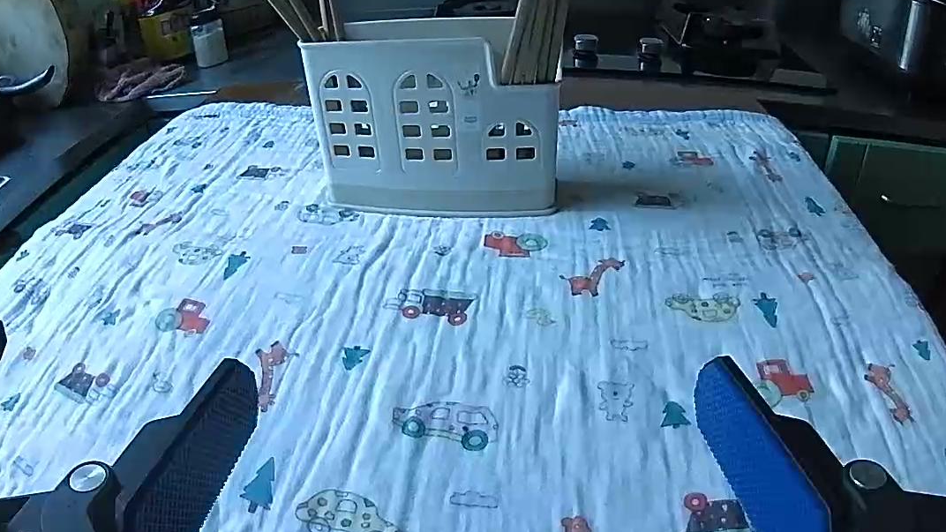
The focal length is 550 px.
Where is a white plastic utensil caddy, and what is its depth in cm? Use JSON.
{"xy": [422, 131], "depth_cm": 39.6}
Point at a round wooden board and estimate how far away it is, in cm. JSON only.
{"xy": [25, 18], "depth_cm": 69.4}
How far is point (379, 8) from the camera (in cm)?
119.3
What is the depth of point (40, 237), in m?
0.418
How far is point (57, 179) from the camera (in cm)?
63.6
